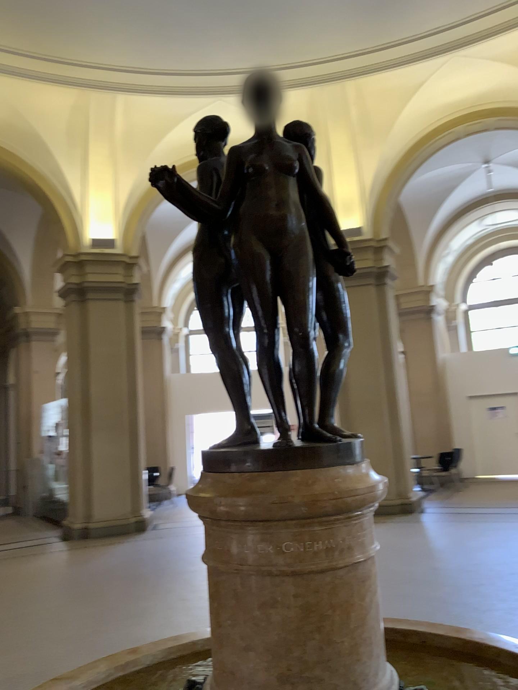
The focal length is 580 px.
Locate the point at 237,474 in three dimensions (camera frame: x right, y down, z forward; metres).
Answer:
(-0.05, 0.31, 1.38)

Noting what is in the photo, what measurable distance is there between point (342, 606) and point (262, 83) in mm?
1305

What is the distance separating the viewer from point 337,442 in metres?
1.41

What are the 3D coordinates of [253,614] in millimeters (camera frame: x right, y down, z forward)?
(-15, 627, 1332)

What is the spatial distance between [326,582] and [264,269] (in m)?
0.76

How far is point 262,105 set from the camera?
1.48m

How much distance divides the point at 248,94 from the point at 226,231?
0.35m

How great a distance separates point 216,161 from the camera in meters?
1.63

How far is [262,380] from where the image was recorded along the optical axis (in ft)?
4.84

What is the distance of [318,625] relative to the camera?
1309 millimetres

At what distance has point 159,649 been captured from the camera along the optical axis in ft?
7.21

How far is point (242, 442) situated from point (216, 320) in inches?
13.6

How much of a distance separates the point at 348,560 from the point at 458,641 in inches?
41.0

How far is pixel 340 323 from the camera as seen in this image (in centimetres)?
171

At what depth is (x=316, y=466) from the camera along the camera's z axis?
1371 millimetres

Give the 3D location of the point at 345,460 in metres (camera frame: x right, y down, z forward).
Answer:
(0.21, 0.29, 1.40)

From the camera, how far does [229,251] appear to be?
1616 millimetres
